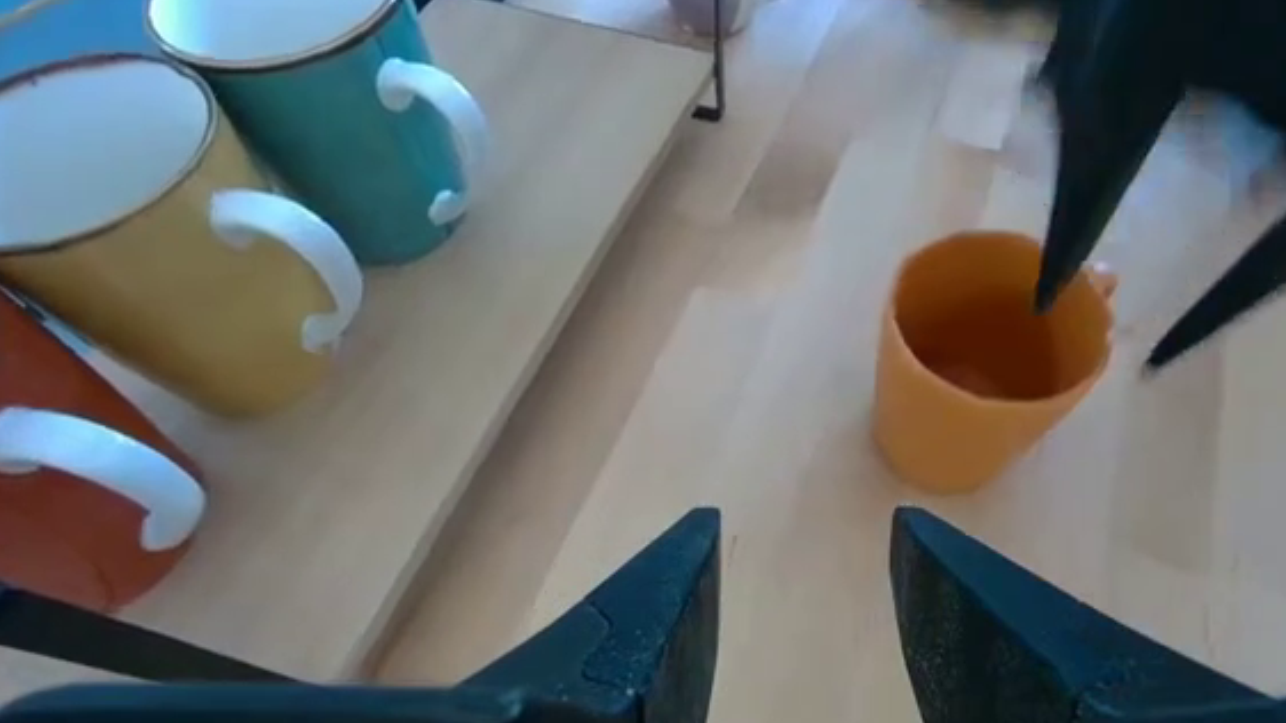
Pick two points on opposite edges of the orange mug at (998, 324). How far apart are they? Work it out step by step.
True size ≈ 11.4 cm
Endpoints: (976, 485), (1011, 234)
Size in the image = √((1011 − 976)² + (485 − 234)²) = 253 px
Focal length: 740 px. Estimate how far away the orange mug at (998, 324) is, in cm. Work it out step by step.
Distance from the camera = focal length × true size ÷ size in the image = 740 × 11.4 ÷ 253 = 33.3 cm
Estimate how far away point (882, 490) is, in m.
0.37
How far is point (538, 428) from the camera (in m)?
0.39
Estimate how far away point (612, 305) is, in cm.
42.4
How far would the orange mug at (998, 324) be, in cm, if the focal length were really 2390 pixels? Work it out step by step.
Distance from the camera = focal length × true size ÷ size in the image = 2390 × 11.4 ÷ 253 = 107.7 cm
